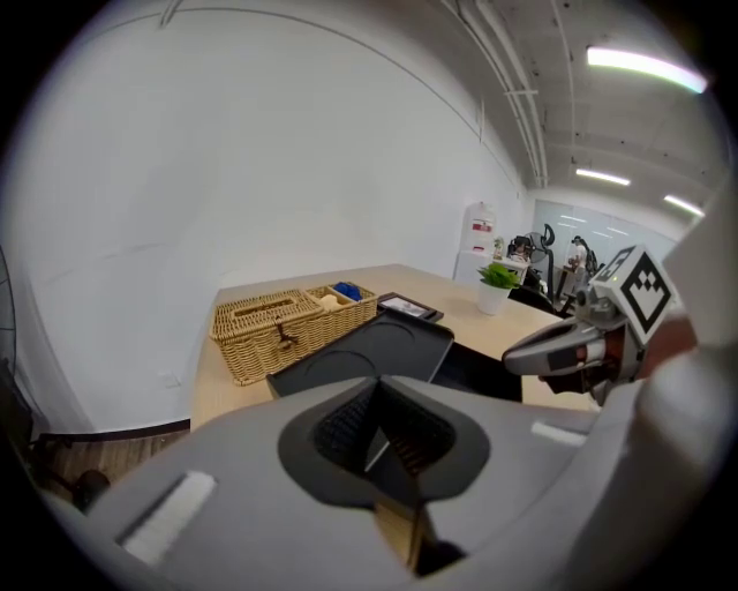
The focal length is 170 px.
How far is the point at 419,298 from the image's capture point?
596 millimetres

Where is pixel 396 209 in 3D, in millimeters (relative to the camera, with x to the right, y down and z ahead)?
(149, -518, 991)

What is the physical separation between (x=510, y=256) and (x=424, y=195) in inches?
107.17

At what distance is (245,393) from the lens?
0.683ft

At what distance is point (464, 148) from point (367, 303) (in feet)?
6.03

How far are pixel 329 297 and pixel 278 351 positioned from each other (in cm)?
13.8

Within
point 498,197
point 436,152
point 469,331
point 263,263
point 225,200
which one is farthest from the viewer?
point 498,197

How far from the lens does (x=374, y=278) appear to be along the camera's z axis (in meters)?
0.79

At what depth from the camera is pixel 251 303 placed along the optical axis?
0.924 ft

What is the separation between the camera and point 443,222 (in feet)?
4.33

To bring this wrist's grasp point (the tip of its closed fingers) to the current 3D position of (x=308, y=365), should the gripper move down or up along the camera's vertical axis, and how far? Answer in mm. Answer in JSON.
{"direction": "down", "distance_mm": 32}

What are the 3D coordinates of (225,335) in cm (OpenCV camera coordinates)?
(-19.0, 5.3, 18.4)

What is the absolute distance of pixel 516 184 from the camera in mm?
2413

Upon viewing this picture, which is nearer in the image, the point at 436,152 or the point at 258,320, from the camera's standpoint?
the point at 258,320

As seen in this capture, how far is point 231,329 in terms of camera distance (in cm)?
20.0

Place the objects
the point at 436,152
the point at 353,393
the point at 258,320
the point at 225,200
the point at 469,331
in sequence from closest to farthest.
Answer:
the point at 353,393
the point at 258,320
the point at 469,331
the point at 225,200
the point at 436,152

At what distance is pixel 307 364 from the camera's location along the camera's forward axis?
197 mm

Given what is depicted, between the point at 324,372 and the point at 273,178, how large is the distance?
74.6cm

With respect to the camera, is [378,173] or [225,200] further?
[378,173]

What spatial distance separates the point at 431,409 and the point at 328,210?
847mm

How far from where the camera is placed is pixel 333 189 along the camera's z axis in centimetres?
73.0

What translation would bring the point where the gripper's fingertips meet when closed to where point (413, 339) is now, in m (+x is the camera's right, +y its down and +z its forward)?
(0.056, 0.017, 0.149)

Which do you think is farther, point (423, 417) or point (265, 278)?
point (265, 278)

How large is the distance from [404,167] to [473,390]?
115.8 centimetres

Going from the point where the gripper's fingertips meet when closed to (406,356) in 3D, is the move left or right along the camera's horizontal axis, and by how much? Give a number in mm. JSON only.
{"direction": "right", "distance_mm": 39}

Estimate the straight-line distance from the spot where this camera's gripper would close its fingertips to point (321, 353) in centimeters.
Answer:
13.2

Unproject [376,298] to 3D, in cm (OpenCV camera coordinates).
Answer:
(1.0, 0.8, 36.0)
